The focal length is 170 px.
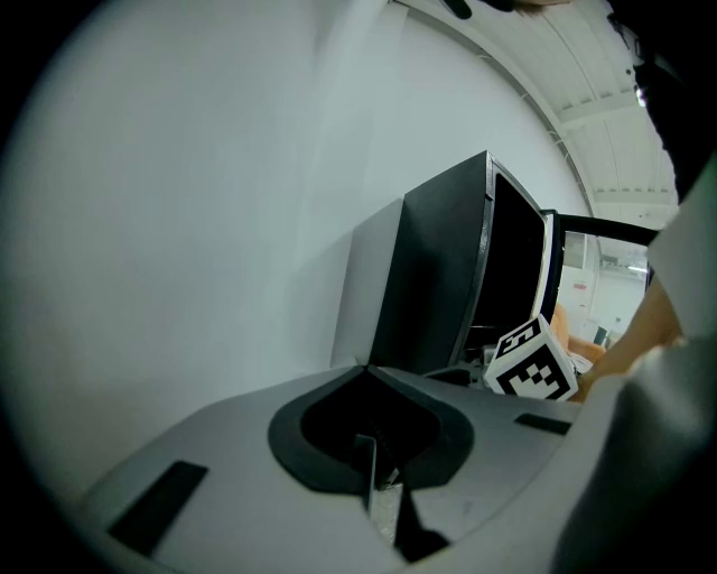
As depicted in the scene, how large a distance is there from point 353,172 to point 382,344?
22.94 inches

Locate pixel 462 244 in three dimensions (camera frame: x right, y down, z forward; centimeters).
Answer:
(20.7, -8.1, 31.7)

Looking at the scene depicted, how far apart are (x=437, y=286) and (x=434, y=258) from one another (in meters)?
0.074

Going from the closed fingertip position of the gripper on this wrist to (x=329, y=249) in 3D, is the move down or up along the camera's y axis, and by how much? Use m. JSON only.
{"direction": "up", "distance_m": 0.155}

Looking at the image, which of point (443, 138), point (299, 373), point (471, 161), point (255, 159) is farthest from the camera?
point (443, 138)

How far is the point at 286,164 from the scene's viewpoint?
40.2 cm

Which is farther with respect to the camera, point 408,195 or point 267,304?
point 408,195

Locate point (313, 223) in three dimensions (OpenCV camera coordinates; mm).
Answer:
(-140, -172, 459)

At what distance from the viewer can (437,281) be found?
378 mm

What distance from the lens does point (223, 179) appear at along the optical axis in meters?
0.353

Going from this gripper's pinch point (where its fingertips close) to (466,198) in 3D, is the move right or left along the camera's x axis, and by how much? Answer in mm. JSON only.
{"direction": "right", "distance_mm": 218}

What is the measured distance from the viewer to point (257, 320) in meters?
0.450

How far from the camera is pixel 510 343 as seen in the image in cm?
13.7

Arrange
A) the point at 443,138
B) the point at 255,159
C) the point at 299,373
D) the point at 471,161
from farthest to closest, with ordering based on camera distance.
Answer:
the point at 443,138, the point at 299,373, the point at 255,159, the point at 471,161

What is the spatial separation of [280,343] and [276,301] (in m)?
0.138

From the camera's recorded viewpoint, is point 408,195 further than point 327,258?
Yes

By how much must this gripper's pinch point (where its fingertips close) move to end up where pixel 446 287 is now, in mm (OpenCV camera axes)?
(175, -45, 237)

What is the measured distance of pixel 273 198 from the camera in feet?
1.349

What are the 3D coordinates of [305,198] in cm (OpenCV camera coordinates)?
(-16.2, -24.1, 43.9)

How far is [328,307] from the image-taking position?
0.513 m

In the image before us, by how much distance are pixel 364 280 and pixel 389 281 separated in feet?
0.295

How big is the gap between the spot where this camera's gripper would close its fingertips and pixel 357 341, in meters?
0.561

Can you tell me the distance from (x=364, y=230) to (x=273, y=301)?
1.233ft

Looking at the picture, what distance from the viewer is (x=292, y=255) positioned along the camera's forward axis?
0.455 meters

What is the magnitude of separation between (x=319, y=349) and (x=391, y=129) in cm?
86.3

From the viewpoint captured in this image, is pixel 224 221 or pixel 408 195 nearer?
pixel 224 221

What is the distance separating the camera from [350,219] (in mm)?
490
